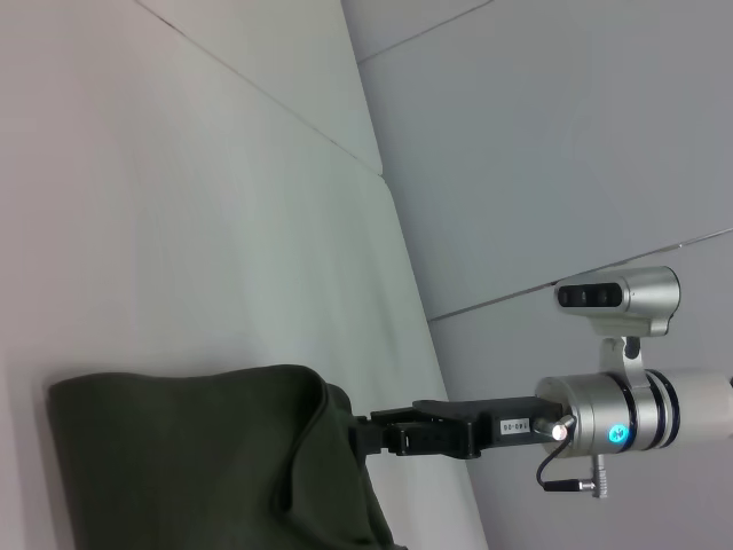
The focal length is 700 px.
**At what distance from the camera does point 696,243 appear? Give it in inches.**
Around 32.7 inches.

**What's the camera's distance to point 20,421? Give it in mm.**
The camera is 287 millimetres from point 20,421.

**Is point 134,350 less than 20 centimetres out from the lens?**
Nope

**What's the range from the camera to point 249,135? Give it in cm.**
About 58.1 centimetres.

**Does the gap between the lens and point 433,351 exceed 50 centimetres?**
Yep

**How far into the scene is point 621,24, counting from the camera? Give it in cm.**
Approximately 87.8 centimetres.

